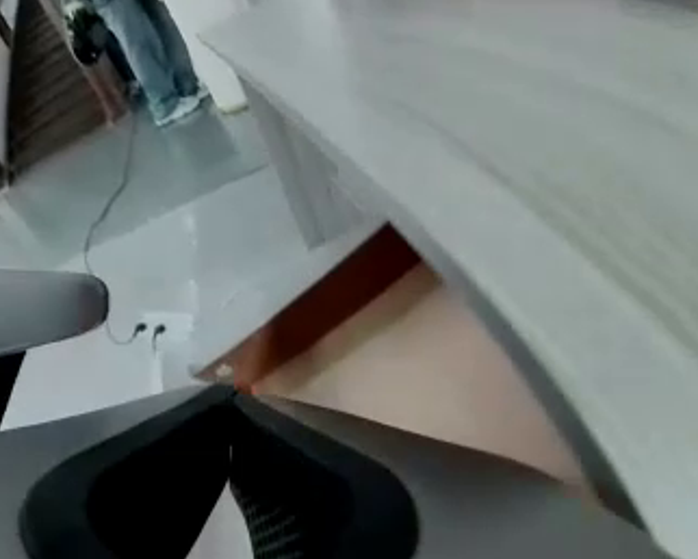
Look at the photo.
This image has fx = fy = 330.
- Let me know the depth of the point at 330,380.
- It's 23.0 cm away.
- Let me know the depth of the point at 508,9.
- It's 16.3 cm away.
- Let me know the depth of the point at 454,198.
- It's 8.2 cm away.
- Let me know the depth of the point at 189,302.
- It's 102.5 cm away.
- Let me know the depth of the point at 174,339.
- It's 90.7 cm away.
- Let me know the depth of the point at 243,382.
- It's 24.8 cm away.
